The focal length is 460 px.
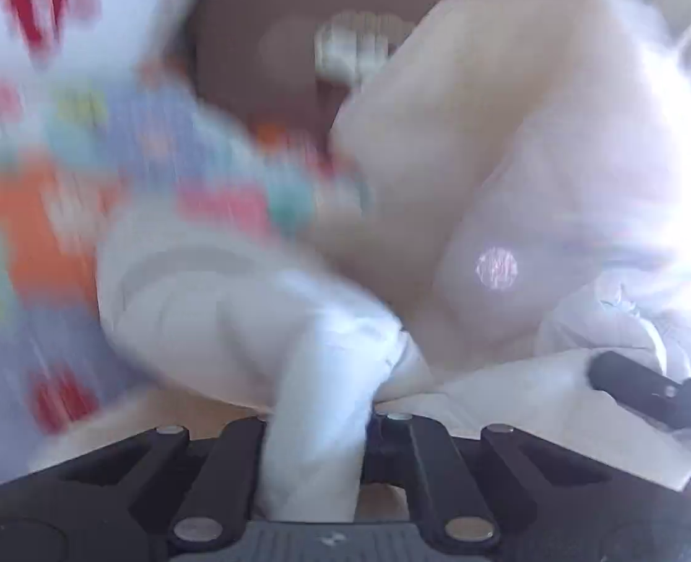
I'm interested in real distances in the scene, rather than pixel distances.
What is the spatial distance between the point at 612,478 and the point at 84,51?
1.755ft

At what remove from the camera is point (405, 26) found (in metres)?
0.57

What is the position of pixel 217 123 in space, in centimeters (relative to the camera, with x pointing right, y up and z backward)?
(-15.3, 19.1, -52.7)

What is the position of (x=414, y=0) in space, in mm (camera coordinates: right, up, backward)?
(100, 397, -569)

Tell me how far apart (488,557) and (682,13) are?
1.41m

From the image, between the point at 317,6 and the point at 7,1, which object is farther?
the point at 317,6

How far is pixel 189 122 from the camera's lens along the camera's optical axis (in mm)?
496

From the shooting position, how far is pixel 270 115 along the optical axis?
0.57 m

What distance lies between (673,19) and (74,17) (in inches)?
52.78

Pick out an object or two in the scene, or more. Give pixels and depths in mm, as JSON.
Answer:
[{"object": "floral bedspread", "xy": [34, 227], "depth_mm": 293}]

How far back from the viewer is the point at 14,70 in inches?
13.71

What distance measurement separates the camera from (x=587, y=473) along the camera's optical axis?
0.07m

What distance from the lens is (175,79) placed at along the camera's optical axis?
54.1cm

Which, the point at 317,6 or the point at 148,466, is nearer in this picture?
the point at 148,466

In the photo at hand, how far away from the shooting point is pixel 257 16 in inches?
19.95

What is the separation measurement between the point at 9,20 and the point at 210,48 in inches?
10.45

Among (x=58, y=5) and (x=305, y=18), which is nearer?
(x=58, y=5)

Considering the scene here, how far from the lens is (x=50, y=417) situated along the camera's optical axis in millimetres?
230
